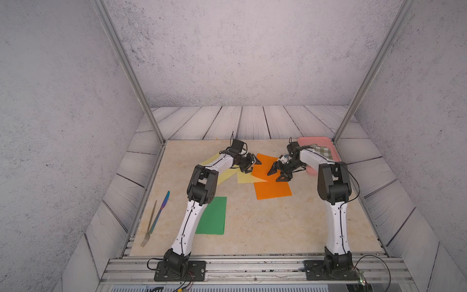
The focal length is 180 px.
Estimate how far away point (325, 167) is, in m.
0.630
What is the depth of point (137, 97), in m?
0.987
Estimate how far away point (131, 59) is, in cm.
87.7
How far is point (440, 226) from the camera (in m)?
0.624
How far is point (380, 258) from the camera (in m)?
0.769
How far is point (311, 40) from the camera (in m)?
0.823
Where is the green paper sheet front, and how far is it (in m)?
(214, 210), 0.708 m
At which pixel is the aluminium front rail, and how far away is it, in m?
(224, 273), 0.745 m
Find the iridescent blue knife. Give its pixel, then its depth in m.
(166, 200), 0.962 m
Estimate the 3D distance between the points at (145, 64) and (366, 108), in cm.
115.4
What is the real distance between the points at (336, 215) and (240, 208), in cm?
44.4
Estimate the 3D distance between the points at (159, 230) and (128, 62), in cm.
80.4
